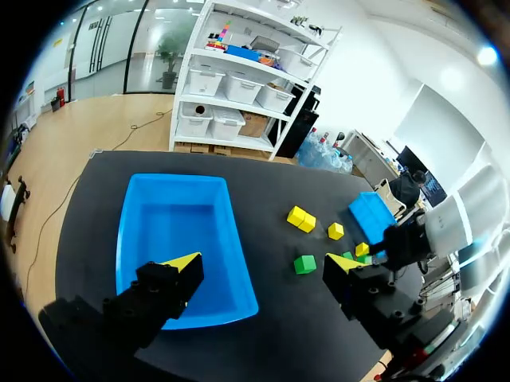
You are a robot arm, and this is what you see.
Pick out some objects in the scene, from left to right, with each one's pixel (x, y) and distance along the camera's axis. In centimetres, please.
- large blue plastic tray: [165, 217]; 26.6 cm
- white plastic storage box: [191, 123]; 126.3 cm
- white plastic storage box: [204, 79]; 102.7 cm
- white storage shelf: [220, 99]; 117.2 cm
- white plastic storage box: [226, 124]; 139.4 cm
- white plastic storage box: [239, 87]; 117.1 cm
- white storage shelf: [263, 143]; 179.5 cm
- white plastic storage box: [272, 97]; 131.9 cm
- white plastic storage box: [293, 63]; 108.3 cm
- yellow cube: [296, 216]; 37.0 cm
- green cube: [305, 264]; 28.9 cm
- yellow cube: [308, 224]; 36.9 cm
- yellow cube: [335, 231]; 38.9 cm
- yellow cube: [362, 249]; 38.5 cm
- large blue plastic tray: [371, 213]; 45.8 cm

